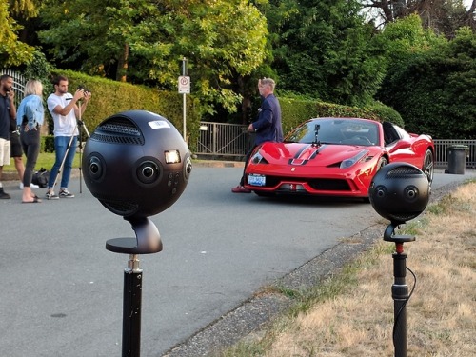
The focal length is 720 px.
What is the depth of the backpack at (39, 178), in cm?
1157.0
